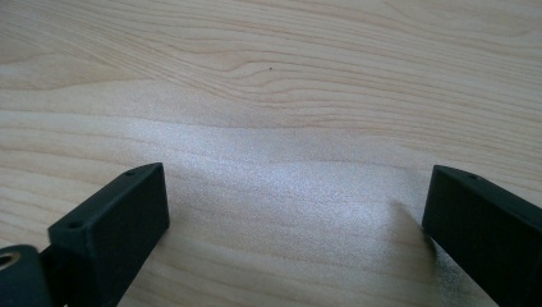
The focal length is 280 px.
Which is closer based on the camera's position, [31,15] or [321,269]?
[321,269]

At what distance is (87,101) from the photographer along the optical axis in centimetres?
15.1

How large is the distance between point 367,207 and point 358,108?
0.06 meters

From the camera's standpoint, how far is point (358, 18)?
0.594 ft

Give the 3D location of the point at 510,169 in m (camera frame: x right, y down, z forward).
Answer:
(0.116, 0.007, 0.132)

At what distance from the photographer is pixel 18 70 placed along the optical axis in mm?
161

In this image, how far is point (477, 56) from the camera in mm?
165

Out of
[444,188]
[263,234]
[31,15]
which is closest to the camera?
[444,188]

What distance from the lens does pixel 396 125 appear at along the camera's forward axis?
14.4cm

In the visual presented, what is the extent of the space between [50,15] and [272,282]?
217mm

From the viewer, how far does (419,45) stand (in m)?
0.17

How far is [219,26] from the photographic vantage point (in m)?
0.18

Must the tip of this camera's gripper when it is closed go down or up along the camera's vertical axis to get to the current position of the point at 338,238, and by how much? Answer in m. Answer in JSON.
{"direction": "down", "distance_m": 0.028}

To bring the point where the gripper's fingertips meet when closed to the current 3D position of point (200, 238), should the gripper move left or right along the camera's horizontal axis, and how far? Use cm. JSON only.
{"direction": "left", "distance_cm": 3.9}

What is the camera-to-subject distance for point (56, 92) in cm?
15.4

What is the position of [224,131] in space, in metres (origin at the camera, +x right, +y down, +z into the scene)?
(-0.023, -0.012, 0.142)

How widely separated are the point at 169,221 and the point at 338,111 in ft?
0.32

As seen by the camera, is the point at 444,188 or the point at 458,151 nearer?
the point at 444,188

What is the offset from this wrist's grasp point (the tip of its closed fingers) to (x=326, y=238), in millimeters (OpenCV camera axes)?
(15, 28, 5)

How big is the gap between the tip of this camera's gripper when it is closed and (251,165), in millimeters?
28

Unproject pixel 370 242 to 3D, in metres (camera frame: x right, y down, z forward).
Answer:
(0.042, 0.037, 0.117)

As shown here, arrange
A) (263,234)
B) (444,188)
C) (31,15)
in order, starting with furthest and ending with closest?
(31,15), (263,234), (444,188)

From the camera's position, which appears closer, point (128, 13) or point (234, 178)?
point (234, 178)

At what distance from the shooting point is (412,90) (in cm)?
15.4

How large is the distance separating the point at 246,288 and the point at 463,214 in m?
0.08

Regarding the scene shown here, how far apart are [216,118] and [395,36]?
0.405ft

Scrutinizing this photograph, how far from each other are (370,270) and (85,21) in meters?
0.22
